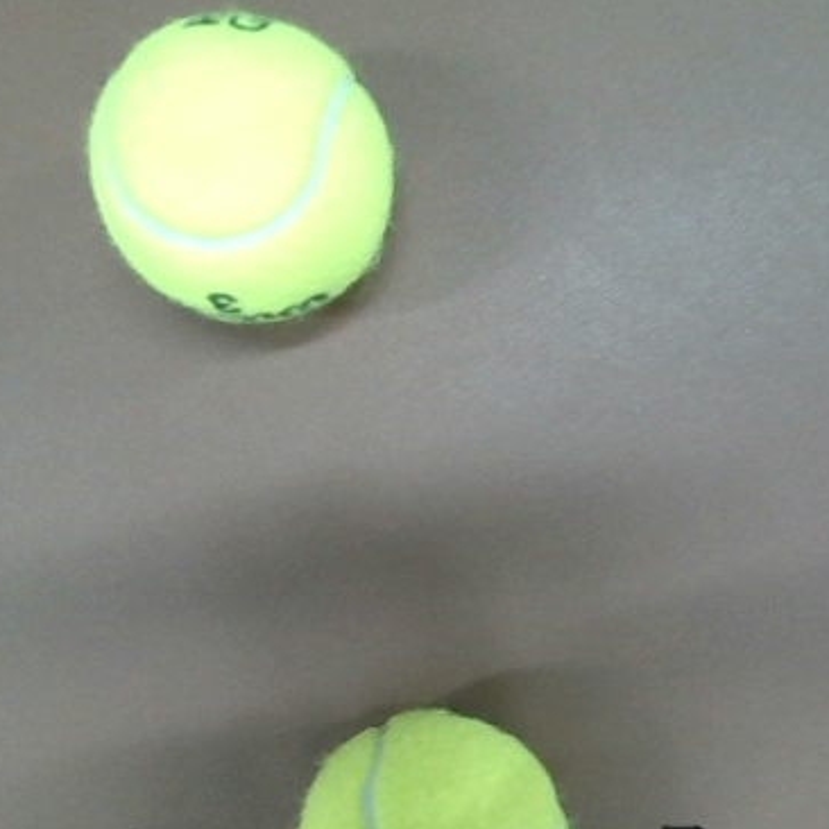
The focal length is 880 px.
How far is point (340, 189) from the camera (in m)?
0.187
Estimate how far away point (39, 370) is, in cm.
24.2
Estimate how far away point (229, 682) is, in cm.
25.0
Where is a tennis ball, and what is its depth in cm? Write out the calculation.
Position in the image: (241, 159)
Endpoints: (89, 167), (392, 167)
Apparent size = 392 − 89 = 303 px
Actual size ≈ 6.6 cm
Distance from the camera = focal length × actual size / apparent size = 880 × 6.6 / 303 = 19.2 cm
